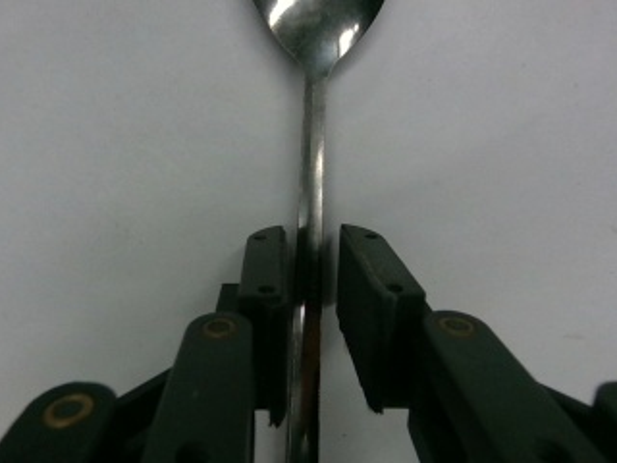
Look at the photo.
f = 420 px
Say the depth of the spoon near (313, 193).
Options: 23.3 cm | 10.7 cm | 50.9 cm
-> 10.7 cm
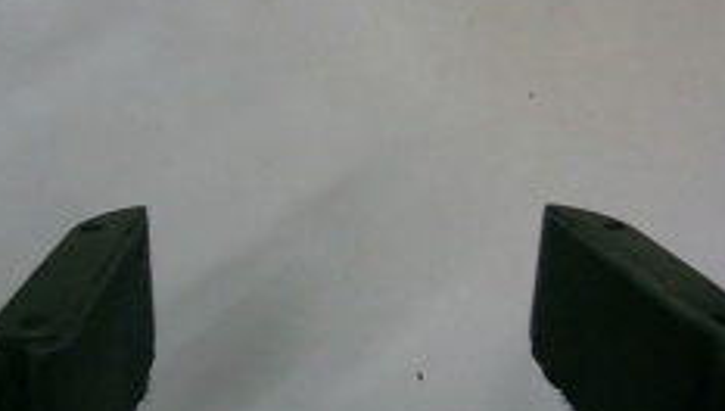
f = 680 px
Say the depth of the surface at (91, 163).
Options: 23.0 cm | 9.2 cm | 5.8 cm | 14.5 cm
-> 14.5 cm
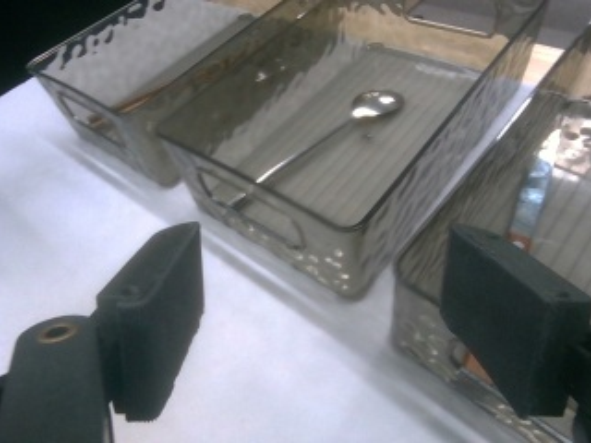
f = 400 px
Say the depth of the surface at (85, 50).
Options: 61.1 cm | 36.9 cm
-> 36.9 cm
